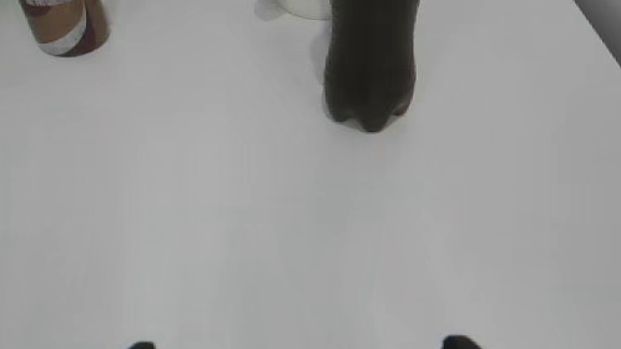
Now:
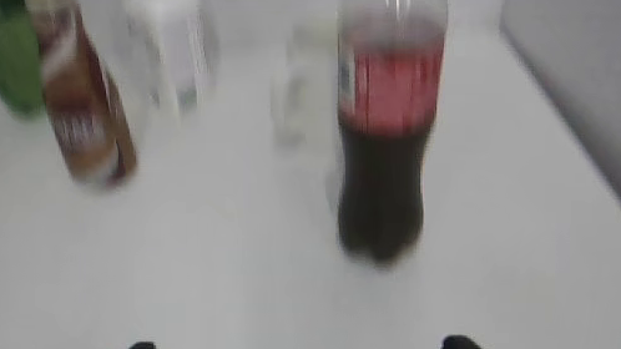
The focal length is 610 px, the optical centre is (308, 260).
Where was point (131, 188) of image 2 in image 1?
[103, 58]
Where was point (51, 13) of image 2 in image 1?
out of view
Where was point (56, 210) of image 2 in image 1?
[24, 80]
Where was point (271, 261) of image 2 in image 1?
[254, 132]
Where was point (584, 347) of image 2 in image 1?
[576, 213]
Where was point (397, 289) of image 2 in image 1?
[386, 159]
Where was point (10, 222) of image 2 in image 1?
out of view
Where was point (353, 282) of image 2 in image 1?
[340, 152]
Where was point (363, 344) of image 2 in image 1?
[350, 214]
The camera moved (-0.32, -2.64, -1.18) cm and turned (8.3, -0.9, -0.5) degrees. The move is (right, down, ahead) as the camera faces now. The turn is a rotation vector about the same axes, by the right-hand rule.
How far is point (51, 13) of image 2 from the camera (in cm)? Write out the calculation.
Same point in image 1: out of view, so can't triangulate
Depth ~ 37.8 cm
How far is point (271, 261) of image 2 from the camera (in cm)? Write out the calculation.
Same point in image 1: (254, 132)
Lens distortion: small
Corrected for the turn = (254, 132) rotated by (-8.3, 0.9, 0.5) degrees = (265, 222)
Shift in y = 222 - 261 = -39 px
Pixels from centre = 222 - 260 = -38 px
Depth = (focal length * move down - pixels from centre * move ahead) / shift = (610 * (-2.64) - (-38) * (-1.18)) / (-39) = (-1610.4 - 44.84) / (-39) = -1655.24 / (-39) = 42.4 cm
